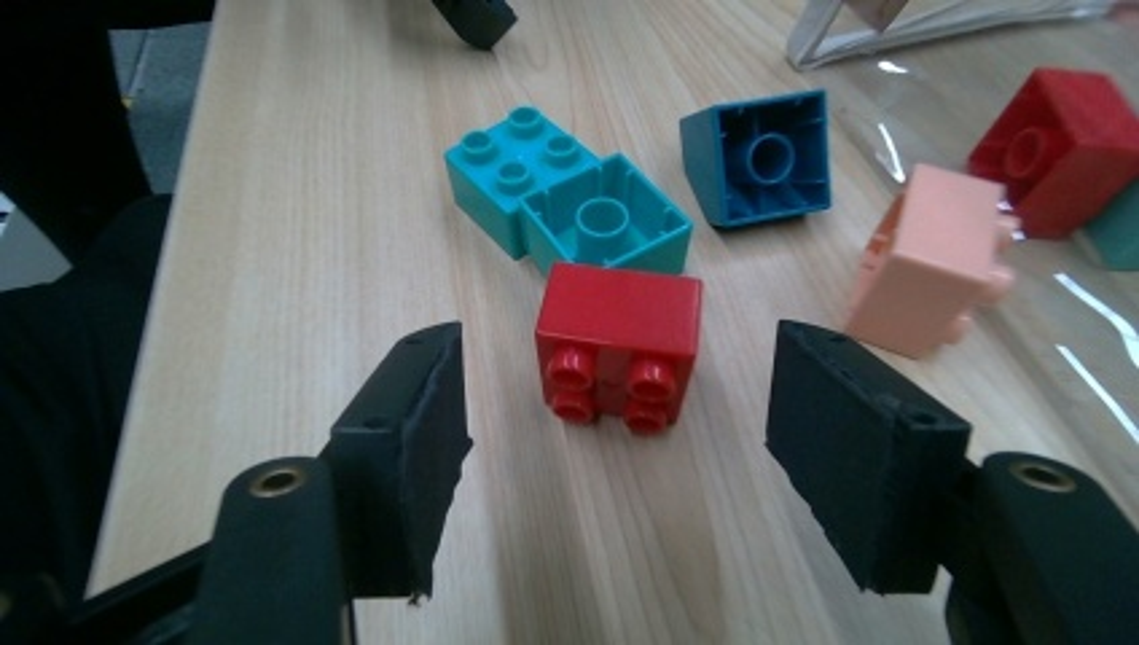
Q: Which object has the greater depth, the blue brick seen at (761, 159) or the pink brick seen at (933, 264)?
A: The blue brick
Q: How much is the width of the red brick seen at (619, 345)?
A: 0.031 m
